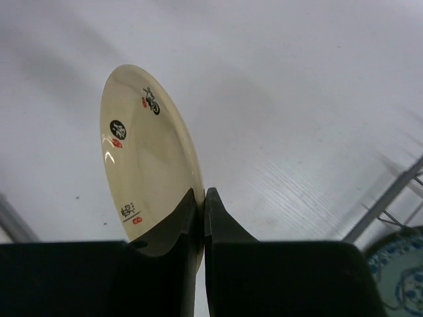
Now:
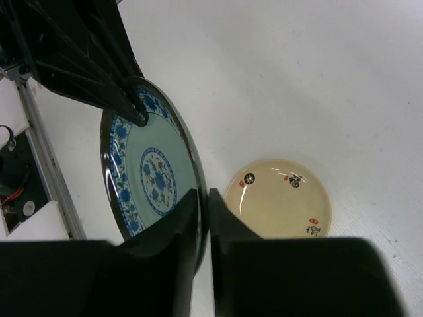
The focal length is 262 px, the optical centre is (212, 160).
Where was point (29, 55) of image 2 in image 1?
moved
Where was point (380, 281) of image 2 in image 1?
on the gripper
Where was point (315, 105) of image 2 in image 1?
[233, 28]
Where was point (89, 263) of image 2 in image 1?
on the gripper
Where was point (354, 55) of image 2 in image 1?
out of view
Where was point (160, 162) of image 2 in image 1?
moved
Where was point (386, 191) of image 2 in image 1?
[306, 90]
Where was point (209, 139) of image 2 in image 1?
hidden
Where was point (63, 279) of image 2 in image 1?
on the gripper
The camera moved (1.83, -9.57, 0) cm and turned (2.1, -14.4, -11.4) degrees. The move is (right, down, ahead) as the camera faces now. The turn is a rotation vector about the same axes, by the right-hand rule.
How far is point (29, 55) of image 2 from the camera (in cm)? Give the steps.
In image 1: it moved, so can't triangulate
Depth by eye ≈ 16.7 cm
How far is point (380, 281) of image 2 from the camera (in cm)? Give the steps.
In image 1: it moves with the camera, so can't triangulate
Depth by eye ≈ 3.0 cm
